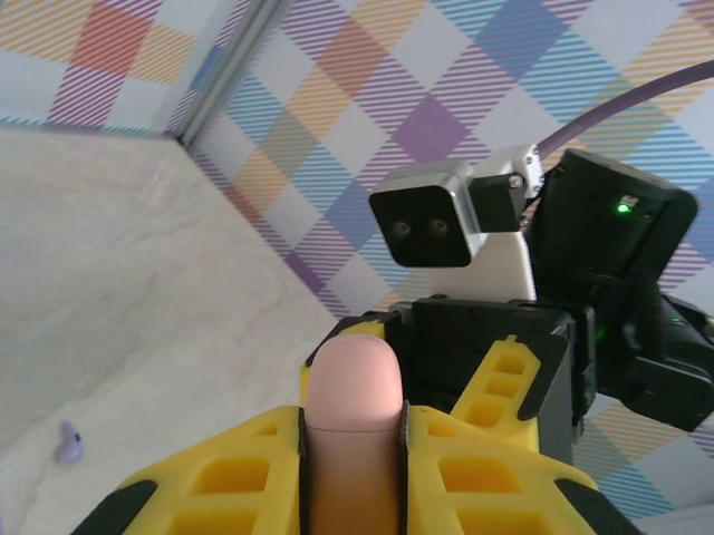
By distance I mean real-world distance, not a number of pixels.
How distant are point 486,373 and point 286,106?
0.694 m

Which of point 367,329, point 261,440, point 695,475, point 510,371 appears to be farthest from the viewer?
point 695,475

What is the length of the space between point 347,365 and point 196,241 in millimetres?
567

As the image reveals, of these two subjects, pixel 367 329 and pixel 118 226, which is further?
pixel 118 226

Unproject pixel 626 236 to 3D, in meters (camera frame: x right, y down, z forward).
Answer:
(0.141, -0.016, 0.222)

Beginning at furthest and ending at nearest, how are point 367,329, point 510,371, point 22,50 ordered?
1. point 22,50
2. point 367,329
3. point 510,371

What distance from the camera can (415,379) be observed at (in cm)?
22.3

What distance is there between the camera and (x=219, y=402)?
0.447 meters

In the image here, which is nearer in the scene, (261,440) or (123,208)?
(261,440)

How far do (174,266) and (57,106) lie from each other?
28.0 cm

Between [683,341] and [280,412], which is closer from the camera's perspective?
[280,412]

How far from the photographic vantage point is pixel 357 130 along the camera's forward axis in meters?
0.711

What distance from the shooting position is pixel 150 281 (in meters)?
0.498

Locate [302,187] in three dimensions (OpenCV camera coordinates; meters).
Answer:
(-0.084, -0.143, 0.770)

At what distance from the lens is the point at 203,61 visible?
2.369 feet

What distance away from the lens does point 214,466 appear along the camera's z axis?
0.067 m

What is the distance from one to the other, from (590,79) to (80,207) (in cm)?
66.1

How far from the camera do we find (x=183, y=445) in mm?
390

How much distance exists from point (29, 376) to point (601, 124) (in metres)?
0.697

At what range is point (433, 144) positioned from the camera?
0.671m

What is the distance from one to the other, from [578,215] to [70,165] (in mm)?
573

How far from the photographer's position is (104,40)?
559 millimetres

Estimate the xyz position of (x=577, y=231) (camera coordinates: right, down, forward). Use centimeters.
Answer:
(11.8, -2.0, 22.7)
